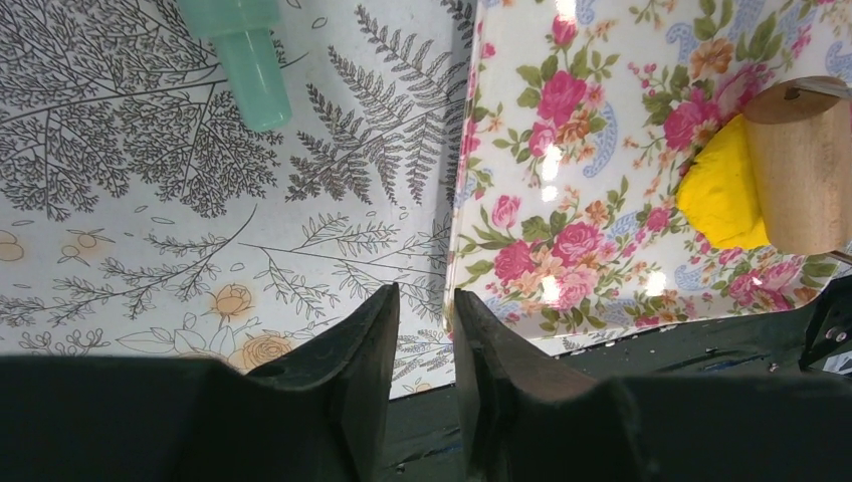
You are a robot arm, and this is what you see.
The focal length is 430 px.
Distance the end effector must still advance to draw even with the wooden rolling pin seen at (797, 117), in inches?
3.9
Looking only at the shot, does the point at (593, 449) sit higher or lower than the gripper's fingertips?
lower
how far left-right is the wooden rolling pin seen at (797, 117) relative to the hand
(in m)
right 0.180
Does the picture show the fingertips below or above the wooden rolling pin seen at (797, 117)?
below
